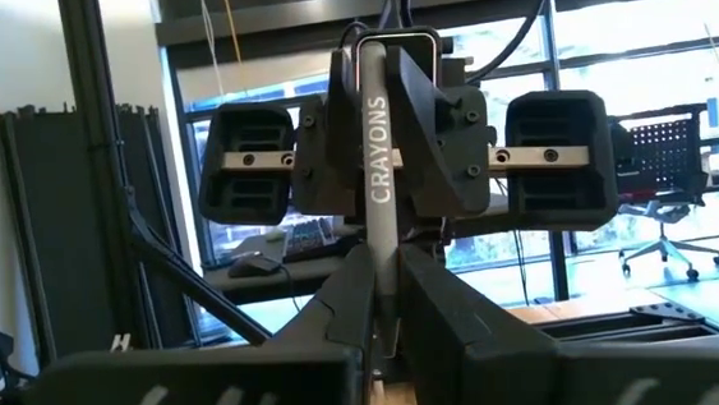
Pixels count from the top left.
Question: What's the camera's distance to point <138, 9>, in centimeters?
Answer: 332.8 centimeters

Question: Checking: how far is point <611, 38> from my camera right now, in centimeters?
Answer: 337.6 centimeters

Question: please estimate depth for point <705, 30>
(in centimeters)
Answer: 333.9 centimeters

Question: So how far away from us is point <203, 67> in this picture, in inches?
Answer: 136.3 inches

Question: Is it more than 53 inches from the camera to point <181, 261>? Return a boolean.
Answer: False

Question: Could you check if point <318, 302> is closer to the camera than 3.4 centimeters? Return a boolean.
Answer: False

